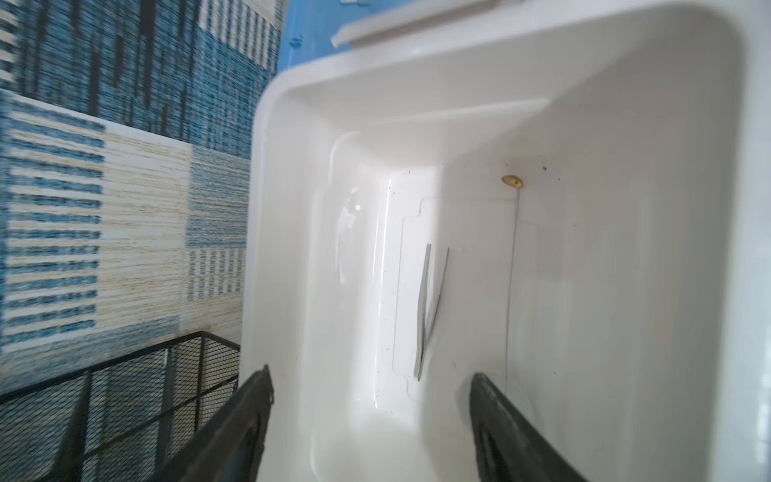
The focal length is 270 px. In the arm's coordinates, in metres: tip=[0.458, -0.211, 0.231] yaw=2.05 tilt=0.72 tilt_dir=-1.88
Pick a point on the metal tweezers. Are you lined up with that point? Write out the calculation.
Metal tweezers: pixel (424, 337)
Going straight down, the gripper lands at: (475, 289)
Offset right in the image ≈ -0.054 m
Offset up in the image ≈ -0.053 m
Image right, in the arm's axes = (cos(yaw), sin(yaw)) = (cos(2.05), sin(2.05)) = (-0.461, 0.887)
Image up, in the arm's axes = (-sin(yaw), cos(yaw)) = (-0.887, -0.461)
Move = offset right · image right + offset up · image up = -0.054 · (-0.461, 0.887) + (-0.053) · (-0.887, -0.461) = (0.072, -0.023) m
Goal = tip + move = (0.458, -0.211) + (0.072, -0.023) = (0.530, -0.234) m
Length of the move = √(0.072² + (-0.023)²) = 0.076 m
Lined up (within 0.02 m)? 0.076 ≥ 0.02, so no
